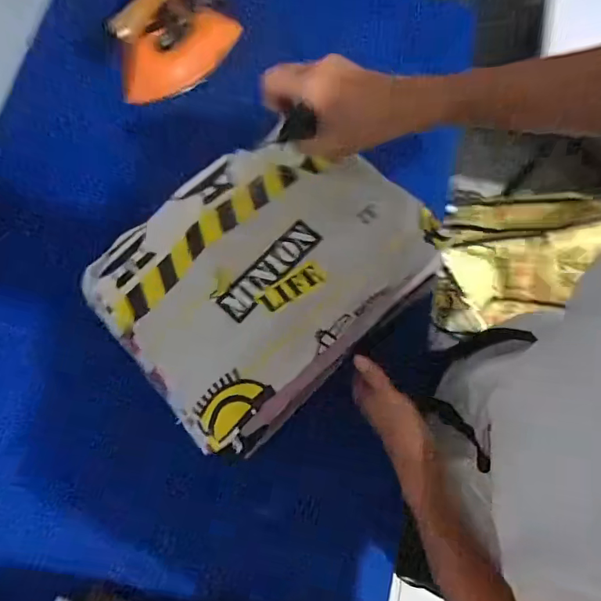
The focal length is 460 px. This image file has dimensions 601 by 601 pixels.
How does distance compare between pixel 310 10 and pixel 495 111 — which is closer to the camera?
pixel 495 111

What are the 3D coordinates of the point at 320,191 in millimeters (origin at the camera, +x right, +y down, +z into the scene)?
(22, -122, 519)

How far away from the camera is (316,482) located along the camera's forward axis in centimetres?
61.4

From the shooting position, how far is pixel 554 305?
0.977 m

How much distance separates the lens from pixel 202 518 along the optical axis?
23.06 inches

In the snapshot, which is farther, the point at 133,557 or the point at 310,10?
the point at 310,10

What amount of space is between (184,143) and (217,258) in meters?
0.359

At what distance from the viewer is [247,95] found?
2.494 feet

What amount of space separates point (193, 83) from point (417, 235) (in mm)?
455

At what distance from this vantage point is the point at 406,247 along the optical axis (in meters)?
0.507

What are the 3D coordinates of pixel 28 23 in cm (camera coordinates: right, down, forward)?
(-36.4, -37.0, 61.7)

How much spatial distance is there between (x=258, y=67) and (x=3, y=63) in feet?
1.195

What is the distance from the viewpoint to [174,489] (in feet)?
1.954

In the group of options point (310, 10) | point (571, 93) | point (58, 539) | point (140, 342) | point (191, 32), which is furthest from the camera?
point (310, 10)

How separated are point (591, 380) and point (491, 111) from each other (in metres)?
0.246

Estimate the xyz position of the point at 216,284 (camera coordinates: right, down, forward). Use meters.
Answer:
(-0.090, -0.017, 0.489)

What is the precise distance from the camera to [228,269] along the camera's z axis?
48.9 centimetres

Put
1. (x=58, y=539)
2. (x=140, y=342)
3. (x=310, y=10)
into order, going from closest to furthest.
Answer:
(x=140, y=342)
(x=58, y=539)
(x=310, y=10)

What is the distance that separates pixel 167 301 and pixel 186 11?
1.497ft

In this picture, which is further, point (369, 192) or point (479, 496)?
point (369, 192)

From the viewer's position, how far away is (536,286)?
0.986 m

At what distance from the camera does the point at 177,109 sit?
0.724 m

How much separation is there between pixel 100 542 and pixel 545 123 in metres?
0.650
